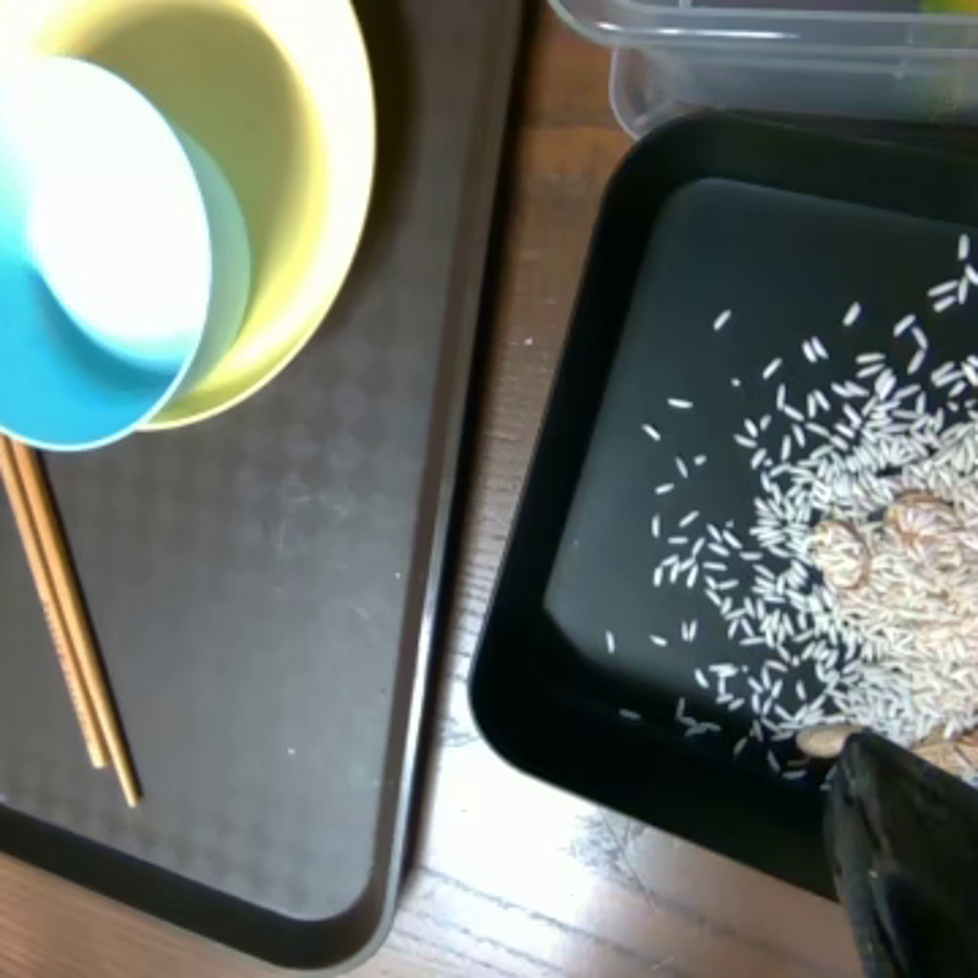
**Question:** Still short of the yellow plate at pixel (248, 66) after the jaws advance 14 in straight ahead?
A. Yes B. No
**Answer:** B

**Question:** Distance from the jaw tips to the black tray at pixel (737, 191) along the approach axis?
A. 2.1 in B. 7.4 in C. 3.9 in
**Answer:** B

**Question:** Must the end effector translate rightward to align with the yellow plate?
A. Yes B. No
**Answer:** B

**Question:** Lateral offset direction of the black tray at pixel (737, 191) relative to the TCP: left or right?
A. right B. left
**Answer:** A

